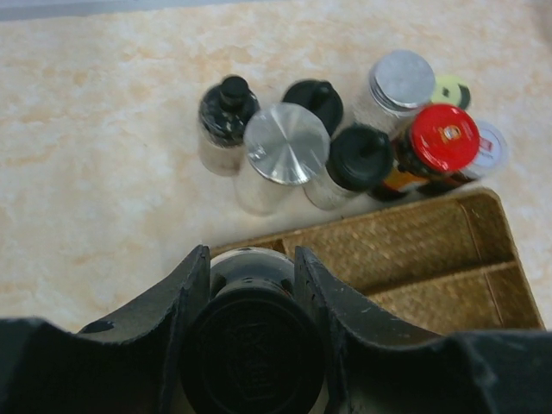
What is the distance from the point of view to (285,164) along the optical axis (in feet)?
0.969

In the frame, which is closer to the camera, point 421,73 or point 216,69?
point 421,73

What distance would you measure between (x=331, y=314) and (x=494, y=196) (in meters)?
0.414

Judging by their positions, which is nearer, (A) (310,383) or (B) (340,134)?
(A) (310,383)

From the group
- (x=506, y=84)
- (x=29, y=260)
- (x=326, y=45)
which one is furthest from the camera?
(x=506, y=84)

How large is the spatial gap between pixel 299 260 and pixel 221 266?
32 millimetres

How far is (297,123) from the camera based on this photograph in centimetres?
30.4

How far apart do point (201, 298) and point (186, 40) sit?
0.449 m

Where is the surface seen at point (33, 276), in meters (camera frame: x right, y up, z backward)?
(-0.261, -0.075, -0.381)

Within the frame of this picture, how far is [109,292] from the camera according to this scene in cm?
39.2

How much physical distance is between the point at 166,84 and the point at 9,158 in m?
0.200

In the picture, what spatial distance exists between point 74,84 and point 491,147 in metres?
0.478

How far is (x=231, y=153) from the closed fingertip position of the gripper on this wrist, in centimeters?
24.6

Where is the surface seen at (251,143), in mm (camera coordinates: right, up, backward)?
(-20, 50, -294)

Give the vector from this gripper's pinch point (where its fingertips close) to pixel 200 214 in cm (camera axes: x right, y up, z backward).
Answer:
(-7.9, 1.1, -28.0)

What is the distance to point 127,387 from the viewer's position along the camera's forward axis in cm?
5.4

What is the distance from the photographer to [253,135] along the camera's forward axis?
0.296 metres

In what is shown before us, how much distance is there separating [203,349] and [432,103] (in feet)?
1.236

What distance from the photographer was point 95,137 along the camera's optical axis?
0.426 metres

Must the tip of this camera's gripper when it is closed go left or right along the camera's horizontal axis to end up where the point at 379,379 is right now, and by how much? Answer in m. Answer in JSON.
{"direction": "right", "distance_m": 0.025}

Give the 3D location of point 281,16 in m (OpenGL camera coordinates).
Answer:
(0.007, 0.259, -0.507)

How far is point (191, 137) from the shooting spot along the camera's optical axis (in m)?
0.447

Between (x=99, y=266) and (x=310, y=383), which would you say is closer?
(x=310, y=383)

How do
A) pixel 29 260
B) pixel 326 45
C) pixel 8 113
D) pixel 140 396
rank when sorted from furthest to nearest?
pixel 326 45 → pixel 8 113 → pixel 29 260 → pixel 140 396

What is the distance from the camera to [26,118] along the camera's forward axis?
416 millimetres

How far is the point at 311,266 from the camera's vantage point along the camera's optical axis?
0.384ft

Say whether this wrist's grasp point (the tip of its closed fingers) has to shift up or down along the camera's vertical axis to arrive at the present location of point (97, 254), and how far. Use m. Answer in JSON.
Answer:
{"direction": "down", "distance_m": 0.033}
